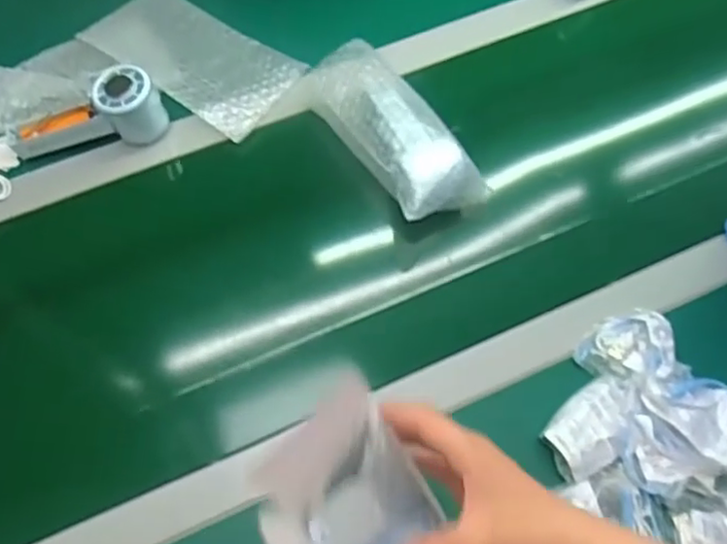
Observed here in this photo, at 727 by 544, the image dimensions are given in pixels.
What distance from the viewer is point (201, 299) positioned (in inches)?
38.58

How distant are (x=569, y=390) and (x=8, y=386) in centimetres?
67.7

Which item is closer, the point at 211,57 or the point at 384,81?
the point at 384,81

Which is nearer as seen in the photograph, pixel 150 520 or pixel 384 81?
pixel 150 520

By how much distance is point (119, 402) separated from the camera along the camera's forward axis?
36.22 inches

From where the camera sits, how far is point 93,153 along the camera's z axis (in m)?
0.656

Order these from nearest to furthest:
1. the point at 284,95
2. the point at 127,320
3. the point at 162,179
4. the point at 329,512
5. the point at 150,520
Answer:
1. the point at 329,512
2. the point at 150,520
3. the point at 284,95
4. the point at 162,179
5. the point at 127,320

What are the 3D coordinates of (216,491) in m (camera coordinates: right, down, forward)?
(-0.120, 0.178, 0.526)

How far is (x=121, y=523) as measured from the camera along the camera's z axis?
1.711 ft

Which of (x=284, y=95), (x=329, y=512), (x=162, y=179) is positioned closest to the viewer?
(x=329, y=512)

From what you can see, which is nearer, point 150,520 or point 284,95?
point 150,520

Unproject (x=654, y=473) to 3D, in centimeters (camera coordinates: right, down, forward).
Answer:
(22.9, 15.9, 51.0)

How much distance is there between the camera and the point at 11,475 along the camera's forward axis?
31.96 inches

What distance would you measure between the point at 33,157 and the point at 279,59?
27.0 centimetres

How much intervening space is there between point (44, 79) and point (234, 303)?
1.482 ft

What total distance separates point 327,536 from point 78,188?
0.472 m

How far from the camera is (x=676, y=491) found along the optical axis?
1.647 ft

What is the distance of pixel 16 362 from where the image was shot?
0.821 metres

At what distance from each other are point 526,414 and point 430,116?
11.17 inches

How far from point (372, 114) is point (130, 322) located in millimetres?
502

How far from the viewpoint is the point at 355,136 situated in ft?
2.040

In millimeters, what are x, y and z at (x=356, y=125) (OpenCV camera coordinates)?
(-7, -141, 624)

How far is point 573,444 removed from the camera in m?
0.512
